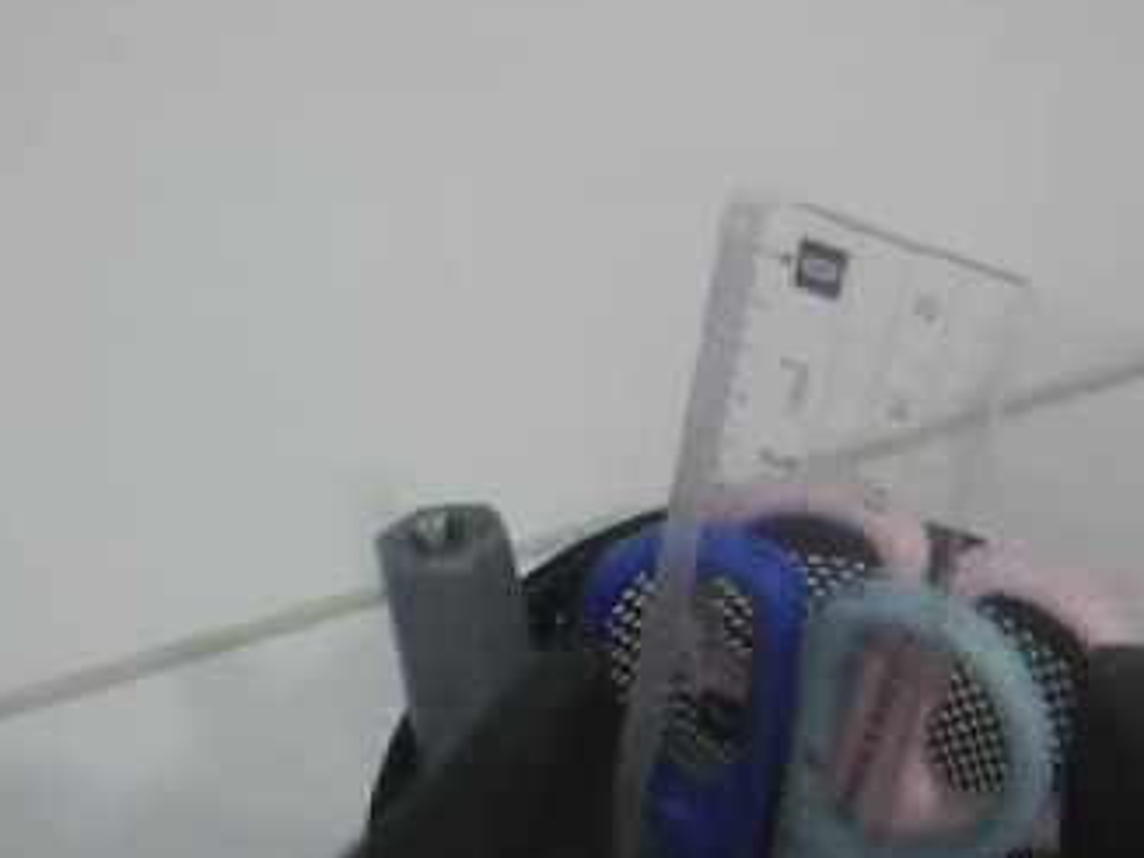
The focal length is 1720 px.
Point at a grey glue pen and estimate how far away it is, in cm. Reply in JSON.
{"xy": [449, 604], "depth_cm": 15.0}
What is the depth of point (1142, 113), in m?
0.411
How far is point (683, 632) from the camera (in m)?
0.171
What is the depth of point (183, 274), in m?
0.339
